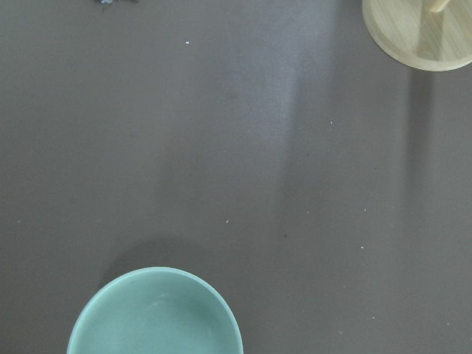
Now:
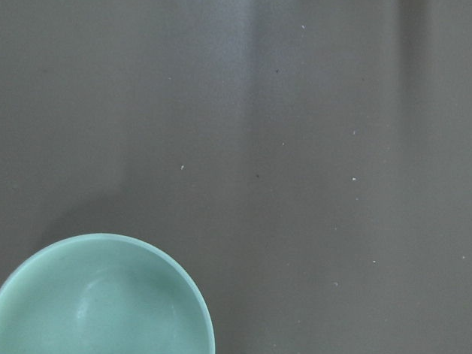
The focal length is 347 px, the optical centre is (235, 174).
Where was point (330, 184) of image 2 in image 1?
[342, 249]
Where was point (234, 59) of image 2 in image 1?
[275, 141]
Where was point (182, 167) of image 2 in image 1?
[226, 221]
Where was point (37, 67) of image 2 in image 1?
[126, 132]
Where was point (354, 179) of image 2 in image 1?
[362, 247]
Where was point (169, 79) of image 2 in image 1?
[224, 152]
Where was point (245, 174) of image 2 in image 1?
[275, 233]
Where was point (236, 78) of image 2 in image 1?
[275, 157]
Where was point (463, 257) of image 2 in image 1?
[448, 323]
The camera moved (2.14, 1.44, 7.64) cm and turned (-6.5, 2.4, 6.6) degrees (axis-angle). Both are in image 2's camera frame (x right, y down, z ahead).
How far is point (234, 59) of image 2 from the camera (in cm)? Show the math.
In image 1: (275, 141)
Lens distortion: small
With the camera's turn undone = (275, 141) rotated by (6.5, -2.4, -6.6) degrees = (255, 97)
Shift in y = 97 − 59 = 38 px
Pixels from centre = 97 − 174 = -77 px
Depth = (focal length × move down − pixels from centre × move ahead) ÷ shift = (347 × 1.44 − (-77) × 7.64) ÷ 38 = (499.68 − (-588.28)) ÷ 38 = 1087.96 ÷ 38 = 28.6 cm
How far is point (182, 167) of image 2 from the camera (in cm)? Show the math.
In image 1: (226, 221)
Lens distortion: small
With the camera's turn undone = (226, 221) rotated by (6.5, -2.4, -6.6) degrees = (215, 183)
Shift in x = 215 − 182 = 33 px
Pixels from centre = 215 − 235 = -20 px
Depth = (focal length × move right − pixels from centre × move ahead) ÷ shift = (347 × 2.14 − (-20) × 7.64) ÷ 33 = (742.58 − (-152.8)) ÷ 33 = 895.38 ÷ 33 = 27.1 cm
